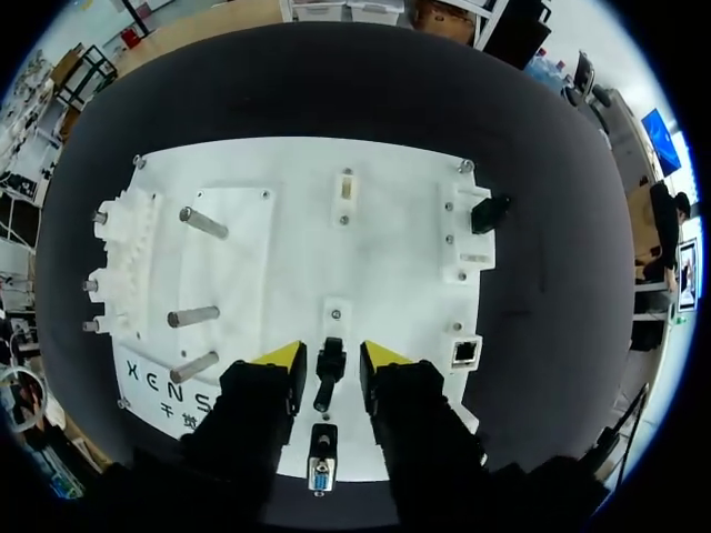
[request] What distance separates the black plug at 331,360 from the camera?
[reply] 9.3 cm
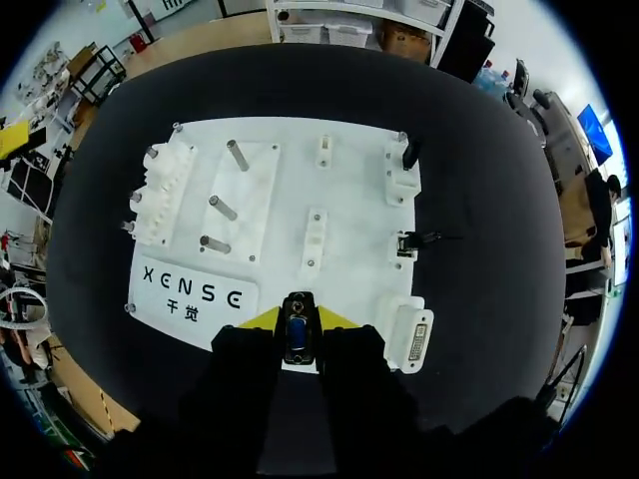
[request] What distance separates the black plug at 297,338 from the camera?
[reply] 9.4 cm
